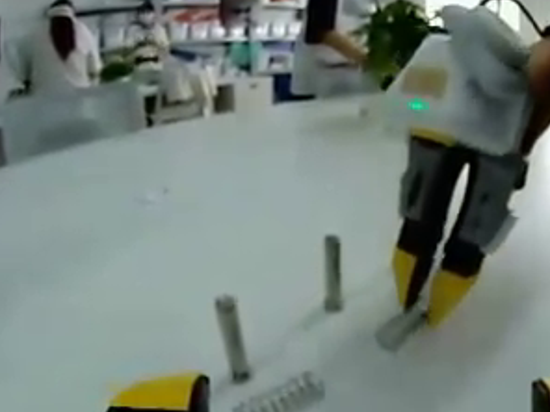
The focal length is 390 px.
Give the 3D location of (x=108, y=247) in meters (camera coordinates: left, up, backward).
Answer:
(0.192, -0.046, -0.421)

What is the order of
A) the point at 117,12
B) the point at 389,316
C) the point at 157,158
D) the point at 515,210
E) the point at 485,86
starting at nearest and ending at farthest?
the point at 485,86
the point at 389,316
the point at 515,210
the point at 157,158
the point at 117,12

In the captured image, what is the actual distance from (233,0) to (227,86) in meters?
1.49

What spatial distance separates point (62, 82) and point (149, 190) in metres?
1.98

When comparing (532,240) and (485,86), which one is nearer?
(485,86)

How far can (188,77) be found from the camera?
9.429 feet

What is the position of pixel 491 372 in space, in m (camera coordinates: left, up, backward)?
(-0.129, -0.107, -0.204)

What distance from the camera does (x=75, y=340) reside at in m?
0.27

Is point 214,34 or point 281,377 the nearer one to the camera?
point 281,377

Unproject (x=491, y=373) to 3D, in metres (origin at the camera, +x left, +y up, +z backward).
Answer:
(-0.129, -0.108, -0.203)

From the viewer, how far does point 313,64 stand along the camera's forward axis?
1.59 m

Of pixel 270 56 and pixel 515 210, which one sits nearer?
pixel 515 210

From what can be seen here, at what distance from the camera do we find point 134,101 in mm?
1157

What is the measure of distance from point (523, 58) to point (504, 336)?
0.621ft

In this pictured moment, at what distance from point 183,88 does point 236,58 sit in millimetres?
1864

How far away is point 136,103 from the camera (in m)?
1.16

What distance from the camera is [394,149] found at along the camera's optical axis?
29.61 inches

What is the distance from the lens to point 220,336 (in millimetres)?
273

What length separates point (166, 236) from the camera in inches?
17.27

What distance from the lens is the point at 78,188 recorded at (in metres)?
0.65

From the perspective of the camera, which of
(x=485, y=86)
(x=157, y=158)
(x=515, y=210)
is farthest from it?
(x=157, y=158)

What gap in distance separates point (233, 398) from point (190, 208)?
0.33 meters

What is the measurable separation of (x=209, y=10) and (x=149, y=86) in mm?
2512
